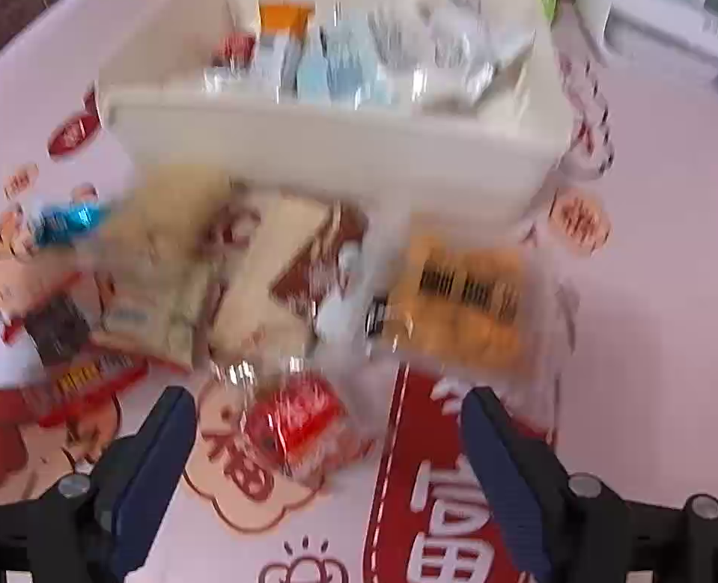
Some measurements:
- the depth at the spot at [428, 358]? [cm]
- 22.2 cm
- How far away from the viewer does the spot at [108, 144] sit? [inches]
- 13.3 in
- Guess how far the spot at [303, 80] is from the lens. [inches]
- 13.4 in
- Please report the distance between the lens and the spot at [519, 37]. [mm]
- 308 mm
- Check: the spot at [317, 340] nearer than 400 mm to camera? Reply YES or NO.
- YES
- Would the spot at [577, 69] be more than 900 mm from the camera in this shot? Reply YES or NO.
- NO
